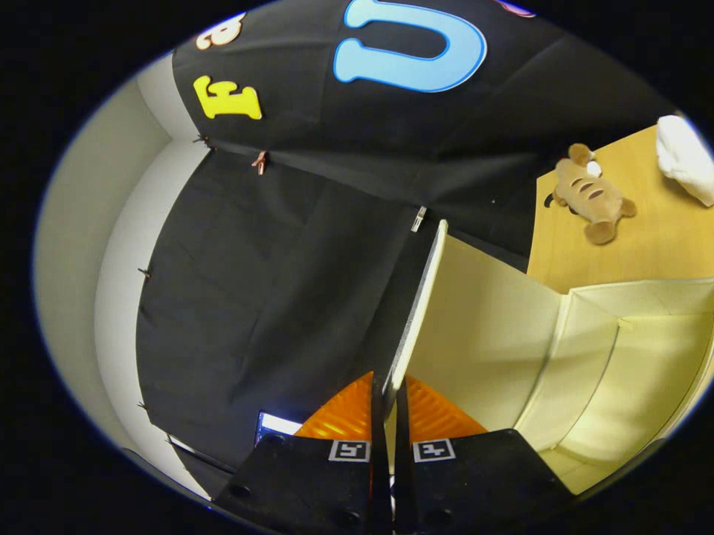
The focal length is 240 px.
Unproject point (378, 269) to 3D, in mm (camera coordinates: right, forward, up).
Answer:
(75, 875, -7)

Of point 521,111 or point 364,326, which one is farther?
point 364,326

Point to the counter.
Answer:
[660, 245]

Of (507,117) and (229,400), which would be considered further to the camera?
(229,400)

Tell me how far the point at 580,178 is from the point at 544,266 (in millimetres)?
250

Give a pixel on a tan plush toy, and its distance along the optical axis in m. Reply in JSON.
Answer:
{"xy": [590, 195], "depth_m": 0.263}

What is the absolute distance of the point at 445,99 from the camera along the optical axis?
42.6cm

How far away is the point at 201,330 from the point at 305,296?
0.519 meters

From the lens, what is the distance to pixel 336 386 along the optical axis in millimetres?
811

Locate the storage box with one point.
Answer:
(623, 357)

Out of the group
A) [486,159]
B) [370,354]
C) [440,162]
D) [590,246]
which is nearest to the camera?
[590,246]

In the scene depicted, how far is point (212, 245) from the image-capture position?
3.037 feet

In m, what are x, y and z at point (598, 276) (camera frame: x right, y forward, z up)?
(0.412, 0.266, -0.013)

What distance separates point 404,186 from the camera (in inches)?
34.29

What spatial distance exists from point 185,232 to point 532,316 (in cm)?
126.9

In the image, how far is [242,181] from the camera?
97.9cm

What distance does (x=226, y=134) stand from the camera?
2.856 ft

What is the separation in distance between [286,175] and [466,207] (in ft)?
2.493

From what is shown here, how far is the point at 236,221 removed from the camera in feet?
3.090

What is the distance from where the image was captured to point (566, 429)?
13.1 cm
